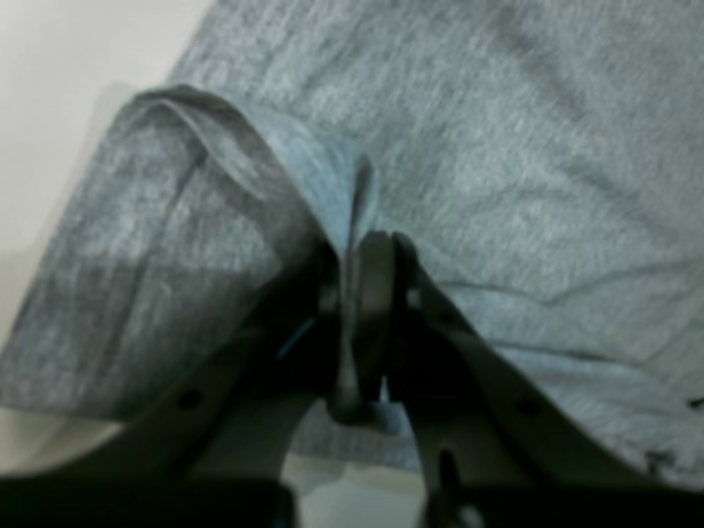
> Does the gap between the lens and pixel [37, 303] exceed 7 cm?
Yes.
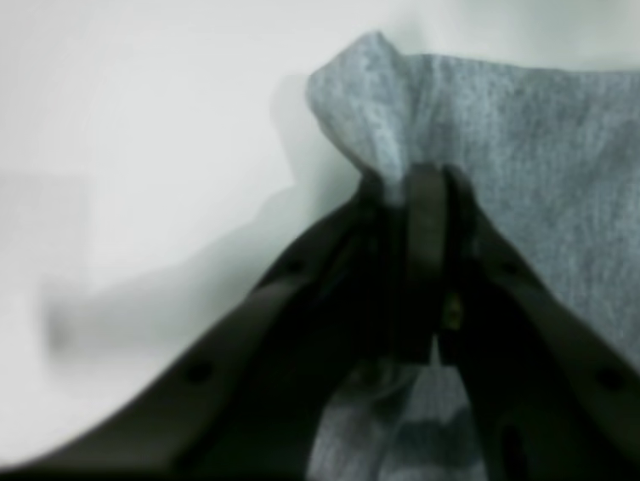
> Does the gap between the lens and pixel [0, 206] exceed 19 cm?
No.
